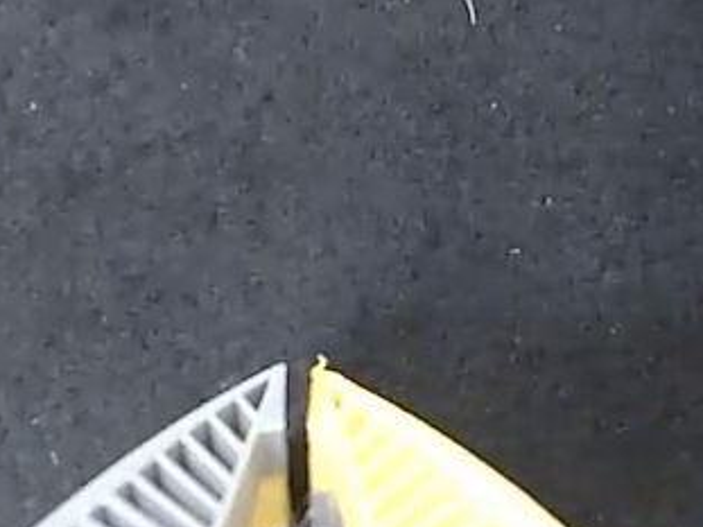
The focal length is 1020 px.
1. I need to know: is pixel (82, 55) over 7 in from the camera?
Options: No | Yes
No
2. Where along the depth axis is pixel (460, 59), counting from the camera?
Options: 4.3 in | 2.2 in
4.3 in
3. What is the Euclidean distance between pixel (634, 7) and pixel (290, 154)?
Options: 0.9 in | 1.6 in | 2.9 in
1.6 in
